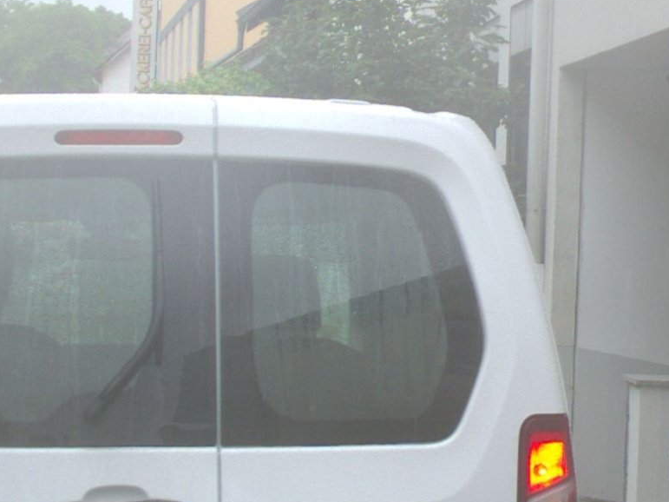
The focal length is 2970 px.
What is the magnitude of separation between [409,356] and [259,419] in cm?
31

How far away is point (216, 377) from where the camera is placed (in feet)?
18.1

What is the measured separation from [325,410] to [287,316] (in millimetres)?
188

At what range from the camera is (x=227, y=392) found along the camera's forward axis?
5567mm

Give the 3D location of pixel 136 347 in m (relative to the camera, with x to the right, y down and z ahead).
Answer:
(-0.37, 0.18, 5.51)

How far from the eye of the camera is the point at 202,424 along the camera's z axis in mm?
5549

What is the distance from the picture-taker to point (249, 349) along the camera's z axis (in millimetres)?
5577

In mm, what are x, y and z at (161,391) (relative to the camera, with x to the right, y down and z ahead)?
(-322, 259, 5549)

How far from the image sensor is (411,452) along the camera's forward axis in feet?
18.3

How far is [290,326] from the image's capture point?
18.2ft

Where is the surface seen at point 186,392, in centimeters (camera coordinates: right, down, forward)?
(-28, 26, 560)

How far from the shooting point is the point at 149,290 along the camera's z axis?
553 cm

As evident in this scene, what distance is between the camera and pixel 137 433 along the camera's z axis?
5.52 m

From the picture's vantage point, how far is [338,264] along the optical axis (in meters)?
5.60
